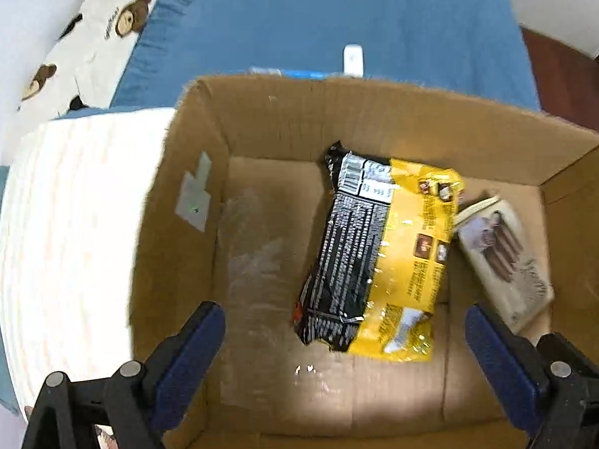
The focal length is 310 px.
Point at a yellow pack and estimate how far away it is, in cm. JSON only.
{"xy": [367, 297], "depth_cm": 20.8}
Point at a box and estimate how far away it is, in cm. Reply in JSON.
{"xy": [286, 422], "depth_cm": 20.6}
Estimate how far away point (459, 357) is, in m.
0.232
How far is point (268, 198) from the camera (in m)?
0.252
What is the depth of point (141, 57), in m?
0.654
